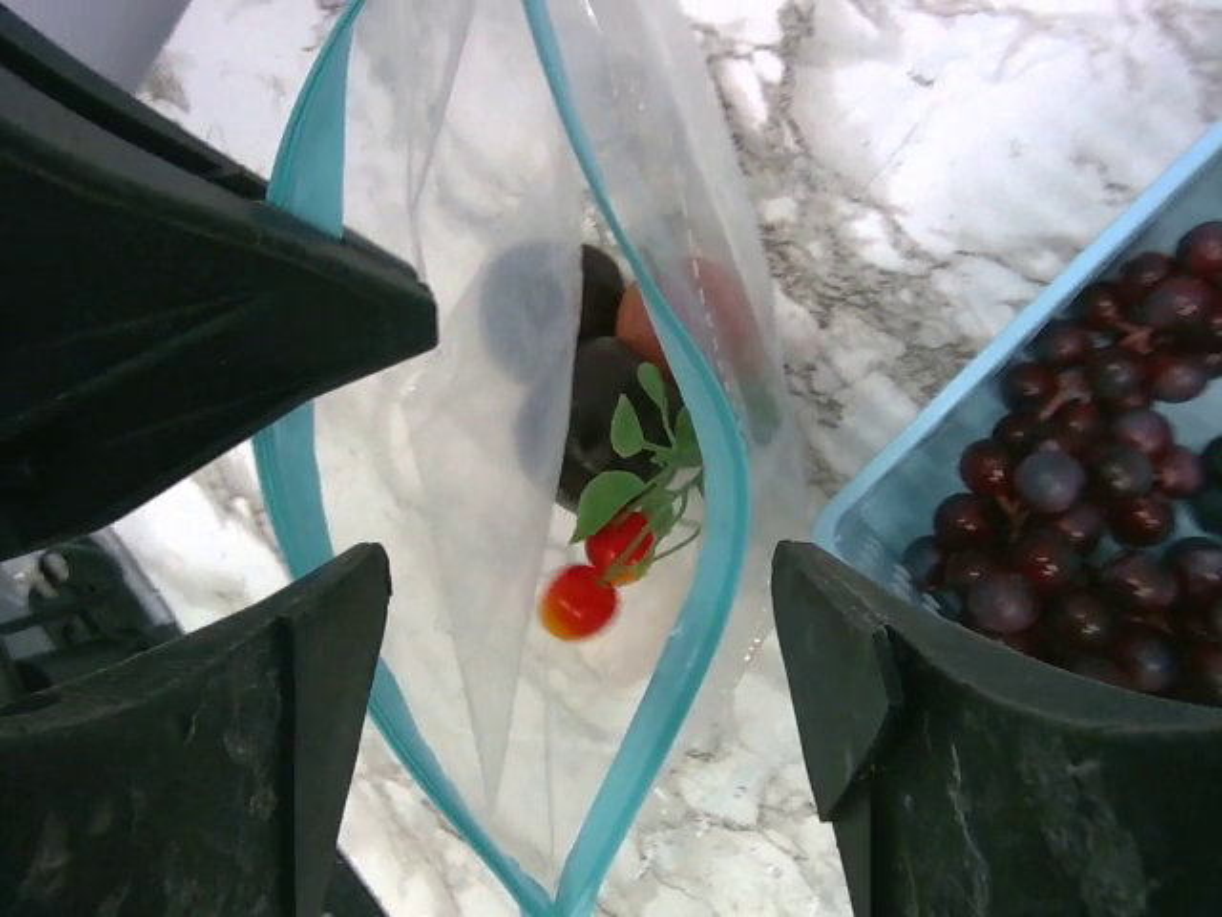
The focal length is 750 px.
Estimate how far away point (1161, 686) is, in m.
0.23
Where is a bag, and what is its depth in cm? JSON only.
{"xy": [451, 123], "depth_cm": 37.2}
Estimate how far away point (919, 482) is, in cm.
29.5
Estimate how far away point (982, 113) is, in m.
0.29
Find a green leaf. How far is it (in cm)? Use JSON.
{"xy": [625, 425], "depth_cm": 28.5}
